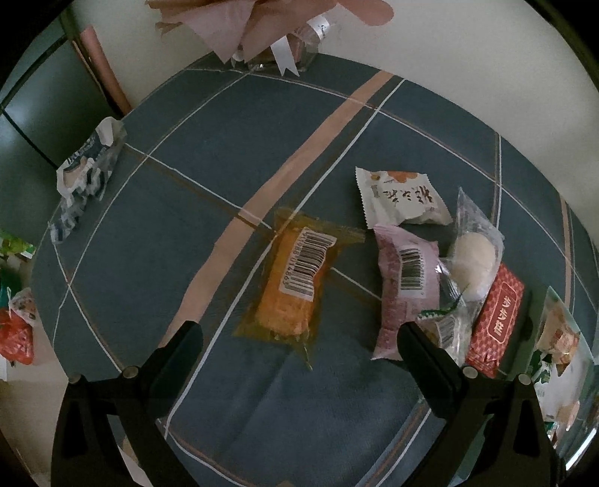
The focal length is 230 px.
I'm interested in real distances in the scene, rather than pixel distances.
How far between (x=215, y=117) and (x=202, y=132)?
0.034 m

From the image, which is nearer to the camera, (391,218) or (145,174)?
(391,218)

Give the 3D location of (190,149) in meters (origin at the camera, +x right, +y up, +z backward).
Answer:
(-0.135, 0.133, -0.243)

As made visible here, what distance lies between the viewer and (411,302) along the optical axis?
0.472ft

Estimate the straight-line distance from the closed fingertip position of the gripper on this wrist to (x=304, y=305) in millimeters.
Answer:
12

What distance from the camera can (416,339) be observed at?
8.6 centimetres

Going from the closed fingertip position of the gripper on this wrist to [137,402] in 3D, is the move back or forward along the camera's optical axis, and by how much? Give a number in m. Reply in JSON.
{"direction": "back", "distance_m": 0.083}

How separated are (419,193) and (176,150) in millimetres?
289

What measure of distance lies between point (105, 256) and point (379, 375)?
31.6 centimetres

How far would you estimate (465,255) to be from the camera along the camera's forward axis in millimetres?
148

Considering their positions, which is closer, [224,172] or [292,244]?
[292,244]

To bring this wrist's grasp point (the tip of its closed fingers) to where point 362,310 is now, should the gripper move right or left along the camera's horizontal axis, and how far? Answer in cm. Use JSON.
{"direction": "right", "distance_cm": 5.2}

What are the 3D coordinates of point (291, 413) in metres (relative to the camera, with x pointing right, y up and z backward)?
(-0.006, -0.126, -0.155)

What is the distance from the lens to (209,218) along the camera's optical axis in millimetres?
210

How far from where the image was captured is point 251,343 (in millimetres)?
174

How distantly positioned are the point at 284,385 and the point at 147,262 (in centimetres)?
17.7

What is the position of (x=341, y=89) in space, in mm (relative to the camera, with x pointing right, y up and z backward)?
(63, 246, -271)

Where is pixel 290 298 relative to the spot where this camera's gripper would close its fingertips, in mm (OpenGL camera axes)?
(-5, 9, -10)

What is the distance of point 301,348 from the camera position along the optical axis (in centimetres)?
17.1

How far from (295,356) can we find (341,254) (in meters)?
0.092

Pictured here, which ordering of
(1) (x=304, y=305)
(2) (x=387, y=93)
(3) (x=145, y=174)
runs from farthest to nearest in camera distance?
(2) (x=387, y=93) > (3) (x=145, y=174) > (1) (x=304, y=305)

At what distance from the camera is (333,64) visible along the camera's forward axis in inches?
11.88

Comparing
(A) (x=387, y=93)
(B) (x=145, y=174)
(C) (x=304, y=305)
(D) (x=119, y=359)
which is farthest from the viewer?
(A) (x=387, y=93)

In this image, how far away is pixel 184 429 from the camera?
0.148m

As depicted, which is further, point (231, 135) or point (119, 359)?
point (231, 135)

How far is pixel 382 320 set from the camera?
0.521 feet

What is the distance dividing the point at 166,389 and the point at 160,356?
14 mm
